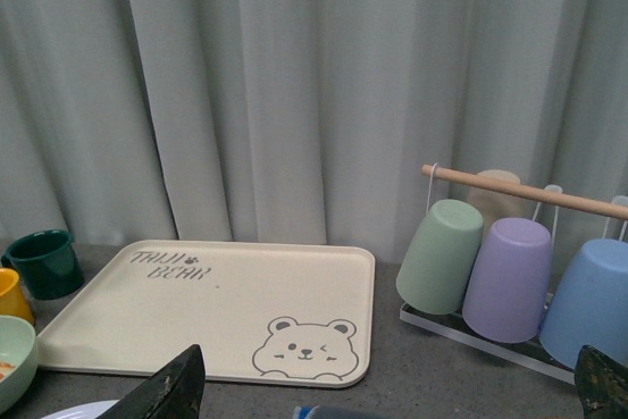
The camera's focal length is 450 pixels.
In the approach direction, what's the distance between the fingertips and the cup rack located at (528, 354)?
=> 0.287 m
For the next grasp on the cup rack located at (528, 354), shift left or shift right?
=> right
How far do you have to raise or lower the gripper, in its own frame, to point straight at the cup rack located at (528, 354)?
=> down by 0.263 m
